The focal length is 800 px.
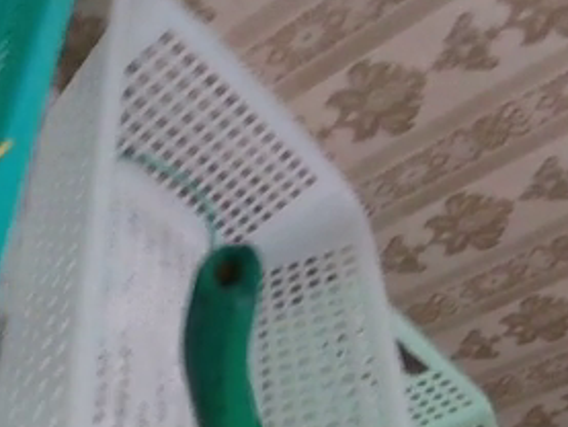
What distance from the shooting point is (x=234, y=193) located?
57.4 centimetres

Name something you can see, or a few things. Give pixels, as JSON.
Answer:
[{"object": "dark green cable", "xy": [232, 407]}]

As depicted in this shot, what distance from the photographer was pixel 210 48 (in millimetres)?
500

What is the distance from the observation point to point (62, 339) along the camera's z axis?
0.305 meters

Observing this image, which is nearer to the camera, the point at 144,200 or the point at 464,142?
the point at 144,200

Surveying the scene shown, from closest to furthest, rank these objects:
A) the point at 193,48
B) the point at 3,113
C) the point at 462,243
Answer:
the point at 3,113, the point at 193,48, the point at 462,243

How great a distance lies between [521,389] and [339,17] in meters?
0.441

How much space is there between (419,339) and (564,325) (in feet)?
0.537

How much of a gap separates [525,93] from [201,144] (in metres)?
0.231

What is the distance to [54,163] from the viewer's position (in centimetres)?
42.0

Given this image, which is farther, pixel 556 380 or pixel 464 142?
pixel 556 380

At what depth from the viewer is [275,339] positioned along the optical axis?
1.816 ft

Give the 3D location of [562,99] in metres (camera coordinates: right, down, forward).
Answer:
(0.197, -0.080, 0.574)

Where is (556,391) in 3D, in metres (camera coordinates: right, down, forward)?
(0.271, 0.177, 0.789)

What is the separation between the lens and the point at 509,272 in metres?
0.683

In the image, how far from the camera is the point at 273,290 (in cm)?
58.3

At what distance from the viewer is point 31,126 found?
0.304 metres

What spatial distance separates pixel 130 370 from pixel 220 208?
0.540 ft
